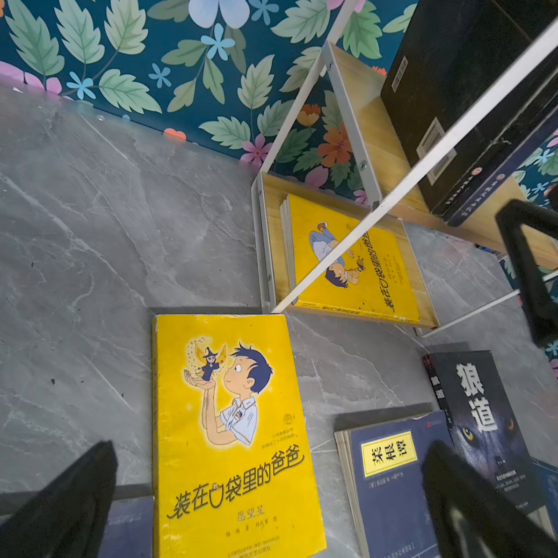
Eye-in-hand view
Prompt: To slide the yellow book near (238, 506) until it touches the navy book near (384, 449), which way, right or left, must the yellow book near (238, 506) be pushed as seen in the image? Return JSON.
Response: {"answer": "right"}

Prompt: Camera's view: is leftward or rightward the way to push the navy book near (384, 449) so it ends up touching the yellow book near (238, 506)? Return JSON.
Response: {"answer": "leftward"}

